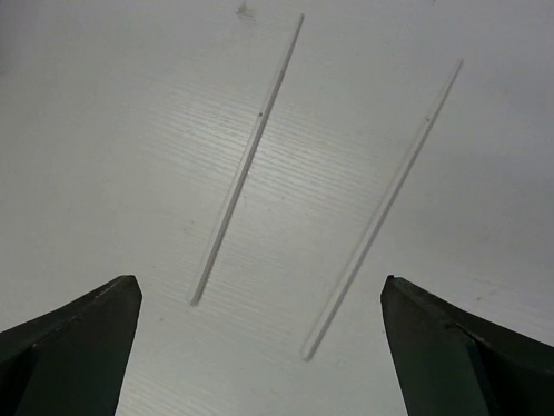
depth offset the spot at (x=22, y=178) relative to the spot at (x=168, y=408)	58mm
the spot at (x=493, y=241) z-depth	284mm
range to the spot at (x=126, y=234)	328mm
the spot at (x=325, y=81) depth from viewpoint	326mm
